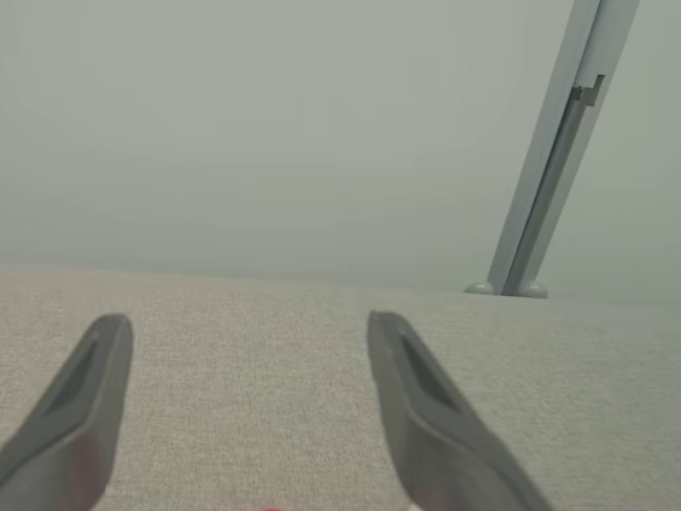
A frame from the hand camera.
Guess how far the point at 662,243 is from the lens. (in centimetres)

It's roughly 81.4 centimetres from the lens.

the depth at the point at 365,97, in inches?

Its depth is about 25.9 inches.

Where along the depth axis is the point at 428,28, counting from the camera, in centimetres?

Approximately 64.2 centimetres.

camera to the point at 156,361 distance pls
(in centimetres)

The camera is 31.1 centimetres from the point at 156,361.

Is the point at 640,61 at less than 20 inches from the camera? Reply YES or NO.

NO

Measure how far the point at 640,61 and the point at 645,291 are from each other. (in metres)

Roughly 0.305 metres.

